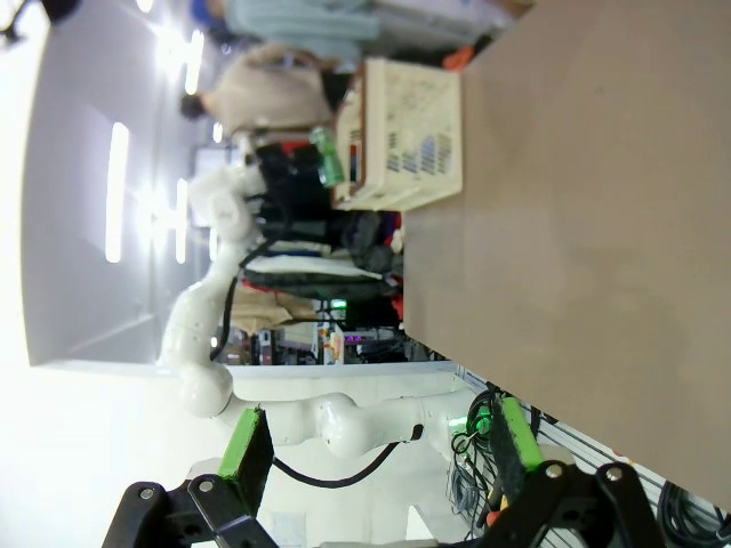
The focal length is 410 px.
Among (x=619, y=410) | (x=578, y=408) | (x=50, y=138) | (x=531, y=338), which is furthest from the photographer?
(x=50, y=138)

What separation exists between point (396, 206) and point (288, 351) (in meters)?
2.14

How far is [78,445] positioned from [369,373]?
134.7cm

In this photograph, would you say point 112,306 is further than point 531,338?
Yes

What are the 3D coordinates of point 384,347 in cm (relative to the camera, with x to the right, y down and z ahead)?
(9.4, 45.4, 290.0)

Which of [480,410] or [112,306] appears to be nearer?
[480,410]

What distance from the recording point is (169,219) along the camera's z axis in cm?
322.8

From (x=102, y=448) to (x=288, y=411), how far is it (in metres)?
1.19

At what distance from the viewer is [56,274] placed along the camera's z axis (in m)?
1.69

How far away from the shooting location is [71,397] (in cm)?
140.0

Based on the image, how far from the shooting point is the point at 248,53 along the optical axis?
6.496 ft

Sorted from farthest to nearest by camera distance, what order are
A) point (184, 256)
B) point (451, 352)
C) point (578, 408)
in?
point (184, 256) → point (451, 352) → point (578, 408)

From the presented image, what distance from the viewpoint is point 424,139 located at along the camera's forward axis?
29.20 inches

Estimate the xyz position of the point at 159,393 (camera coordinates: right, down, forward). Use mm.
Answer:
(-850, 443, 1485)

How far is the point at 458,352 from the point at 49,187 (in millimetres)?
2075

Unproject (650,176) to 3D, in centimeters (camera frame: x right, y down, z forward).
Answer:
(28.2, -10.8, 34.5)

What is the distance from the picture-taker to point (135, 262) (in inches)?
104.16

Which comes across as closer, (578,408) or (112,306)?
(578,408)

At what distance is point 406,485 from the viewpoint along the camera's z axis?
5.591 ft

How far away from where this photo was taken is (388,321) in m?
2.40

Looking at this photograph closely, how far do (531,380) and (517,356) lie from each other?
1.95 inches

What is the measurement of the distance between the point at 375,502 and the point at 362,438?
40.87 inches

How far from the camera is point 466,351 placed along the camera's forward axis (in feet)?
2.53
